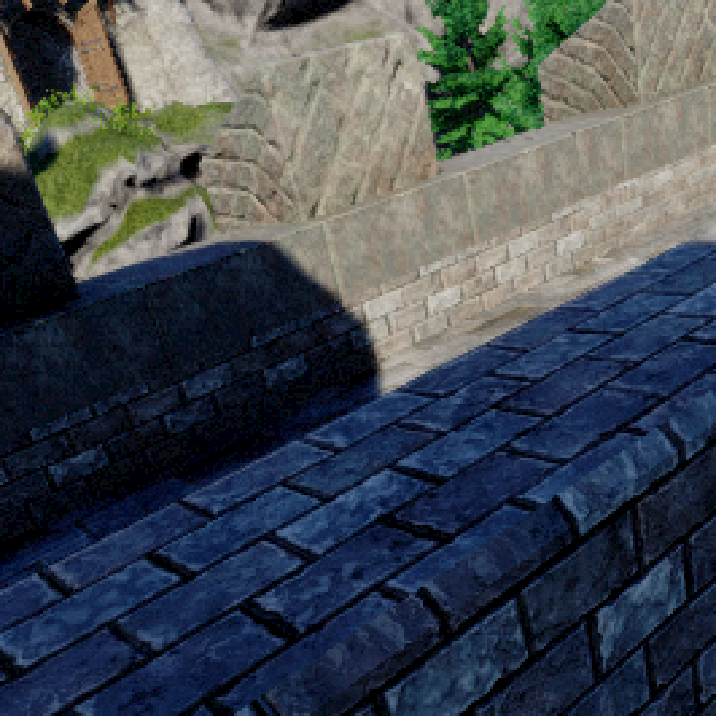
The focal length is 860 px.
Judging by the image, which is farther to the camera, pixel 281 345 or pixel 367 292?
pixel 367 292

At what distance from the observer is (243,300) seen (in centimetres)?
579

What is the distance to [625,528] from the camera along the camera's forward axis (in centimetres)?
183

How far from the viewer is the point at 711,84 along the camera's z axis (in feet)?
28.5

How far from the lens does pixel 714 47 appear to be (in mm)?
9072

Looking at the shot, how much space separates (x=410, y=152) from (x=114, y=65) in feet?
106

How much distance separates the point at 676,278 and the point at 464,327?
3.83 m

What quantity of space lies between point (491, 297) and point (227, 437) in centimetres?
261

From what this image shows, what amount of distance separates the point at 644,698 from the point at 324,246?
179 inches

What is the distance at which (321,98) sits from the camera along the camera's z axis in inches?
251

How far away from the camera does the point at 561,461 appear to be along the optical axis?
1891 mm

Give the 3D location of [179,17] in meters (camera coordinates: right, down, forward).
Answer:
(-6.82, -12.86, 38.35)

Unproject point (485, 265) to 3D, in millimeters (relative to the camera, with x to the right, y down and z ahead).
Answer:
(1040, -678, 7066)

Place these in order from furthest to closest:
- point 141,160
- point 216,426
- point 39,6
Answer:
1. point 39,6
2. point 141,160
3. point 216,426

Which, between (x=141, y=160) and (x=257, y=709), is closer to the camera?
(x=257, y=709)

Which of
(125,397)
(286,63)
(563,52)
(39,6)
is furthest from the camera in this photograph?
(39,6)

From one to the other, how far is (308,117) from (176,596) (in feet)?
16.4

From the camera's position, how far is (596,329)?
2706 millimetres

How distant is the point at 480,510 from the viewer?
1.77 m

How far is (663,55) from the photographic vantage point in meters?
8.59

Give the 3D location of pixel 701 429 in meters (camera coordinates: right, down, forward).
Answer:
(0.81, 0.17, 1.97)

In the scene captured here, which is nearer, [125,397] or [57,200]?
[125,397]

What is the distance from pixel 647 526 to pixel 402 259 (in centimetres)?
479
